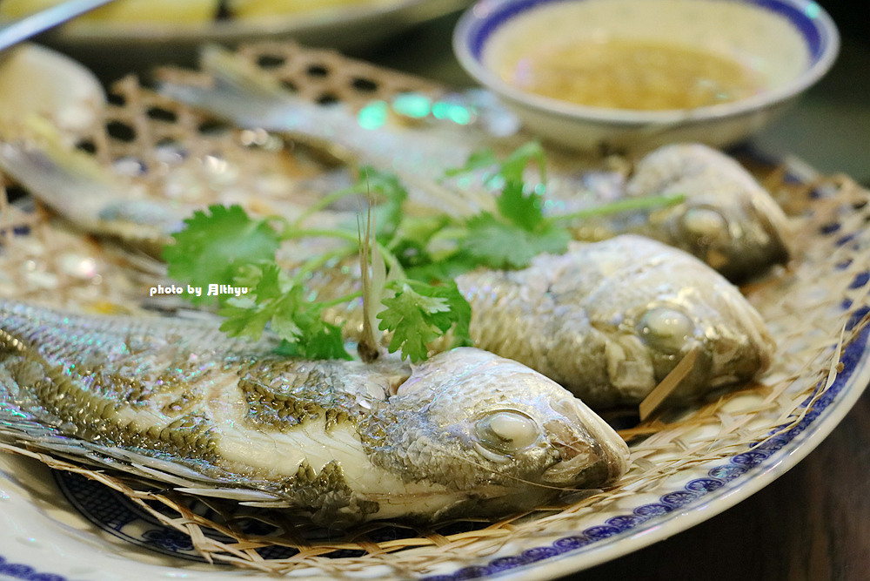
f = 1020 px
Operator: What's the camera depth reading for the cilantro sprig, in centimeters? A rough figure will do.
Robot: about 24cm
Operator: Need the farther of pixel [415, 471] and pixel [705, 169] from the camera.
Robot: pixel [705, 169]
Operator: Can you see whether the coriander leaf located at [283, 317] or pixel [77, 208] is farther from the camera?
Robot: pixel [77, 208]
